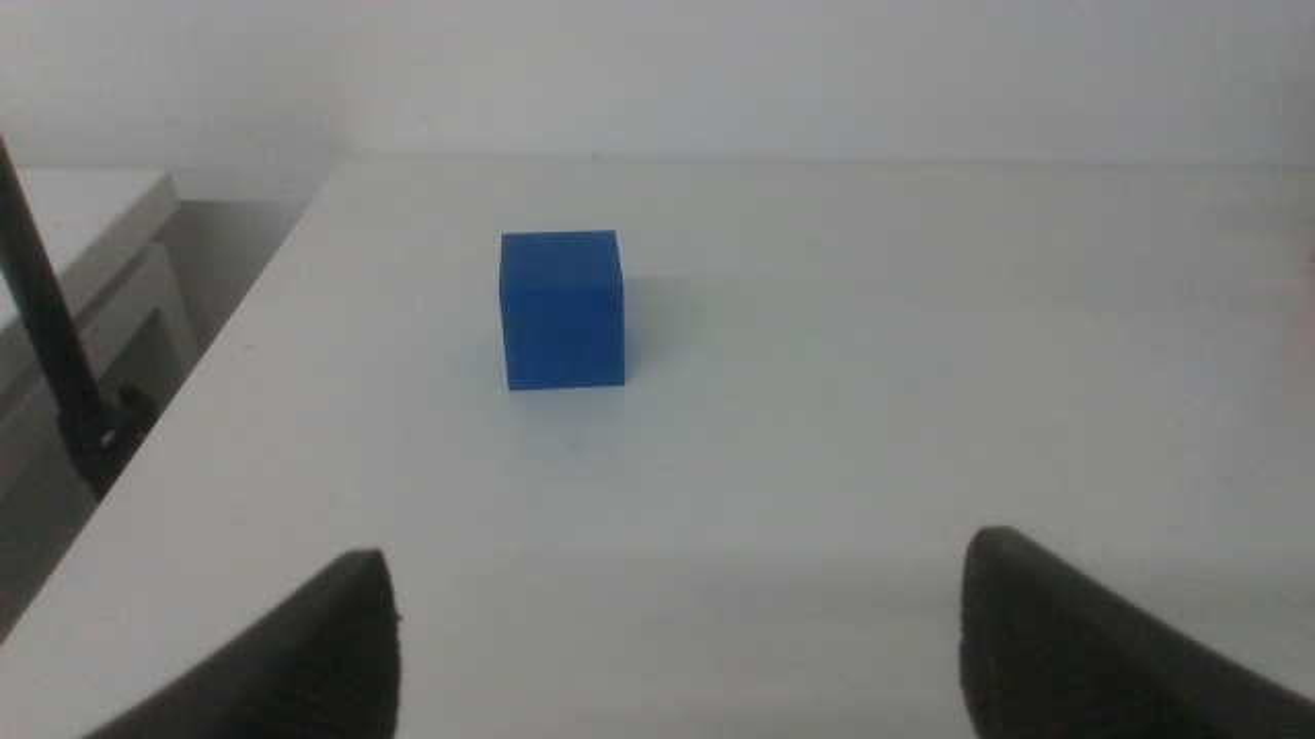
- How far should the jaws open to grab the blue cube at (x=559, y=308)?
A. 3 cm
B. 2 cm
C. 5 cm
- C. 5 cm
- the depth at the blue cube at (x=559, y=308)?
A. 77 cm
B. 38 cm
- B. 38 cm
